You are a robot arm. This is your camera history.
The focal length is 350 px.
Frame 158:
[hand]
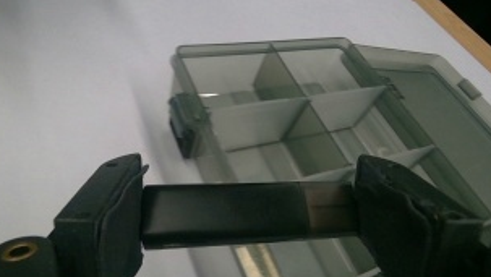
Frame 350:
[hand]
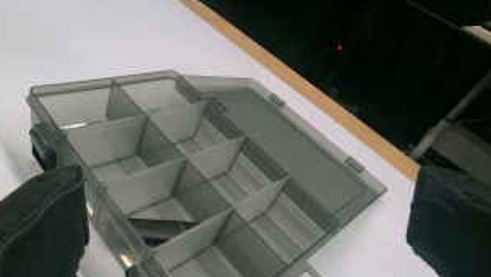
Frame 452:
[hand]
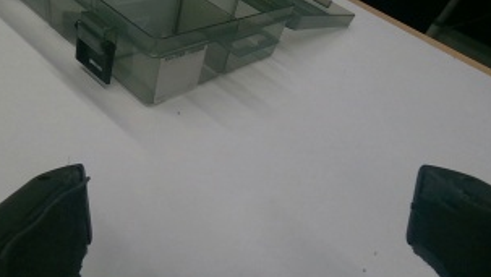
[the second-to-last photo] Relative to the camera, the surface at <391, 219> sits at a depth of 35 centimeters.
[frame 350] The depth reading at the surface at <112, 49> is 39 centimeters.
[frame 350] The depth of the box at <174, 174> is 24 centimeters.
